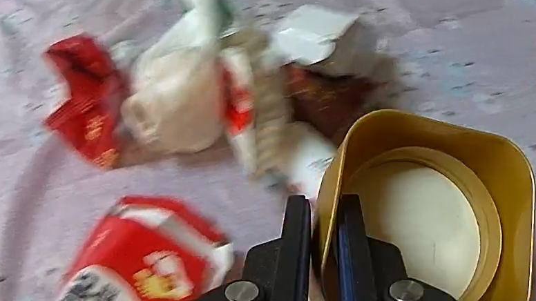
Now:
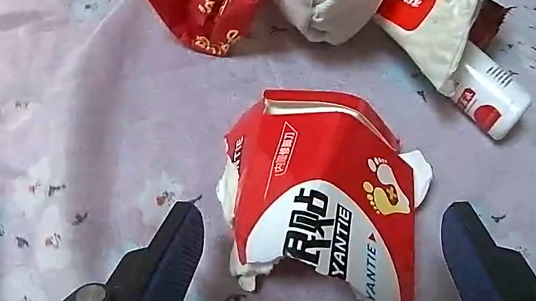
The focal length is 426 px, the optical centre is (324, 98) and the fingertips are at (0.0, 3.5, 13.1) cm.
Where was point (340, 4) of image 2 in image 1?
[166, 125]
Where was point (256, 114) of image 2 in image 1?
[105, 216]
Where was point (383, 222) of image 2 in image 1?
out of view
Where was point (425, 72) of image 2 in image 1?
[255, 171]
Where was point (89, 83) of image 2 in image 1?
[19, 194]
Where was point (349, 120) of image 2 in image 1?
[139, 225]
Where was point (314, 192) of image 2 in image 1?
[91, 275]
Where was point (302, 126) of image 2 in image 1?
[112, 228]
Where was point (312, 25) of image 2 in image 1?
[150, 143]
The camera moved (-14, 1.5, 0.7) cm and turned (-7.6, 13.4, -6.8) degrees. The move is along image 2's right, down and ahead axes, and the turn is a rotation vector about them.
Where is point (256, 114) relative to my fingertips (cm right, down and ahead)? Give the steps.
Same point in image 1: (105, 216)
Lens distortion: too large to triangulate
Depth by eye ≈ 16.3 cm
Right of the camera = (x − centre x) × depth / focal length = (256 − 324) × 16.3 / 426 = -2.6 cm
Down from the camera = (y − centre y) × depth / focal length = (114 − 98) × 16.3 / 426 = 0.6 cm
From the fingertips = (right, down, depth) − fingertips = (-2.6, 0.6, 16.3) − (0.0, 3.5, 13.1) = (-2.6, -2.9, 3.2) cm
Between the fingers? no
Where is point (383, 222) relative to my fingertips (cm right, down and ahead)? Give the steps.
Same point in image 1: out of view, so can't triangulate
Depth by eye ≈ 13.6 cm
Right of the camera ≈ 2.0 cm
Down from the camera ≈ 4.1 cm
From the fingertips = (right, down, depth) − fingertips = (2.0, 4.1, 13.6) − (0.0, 3.5, 13.1) = (2.0, 0.6, 0.5) cm
Between the fingers? maybe
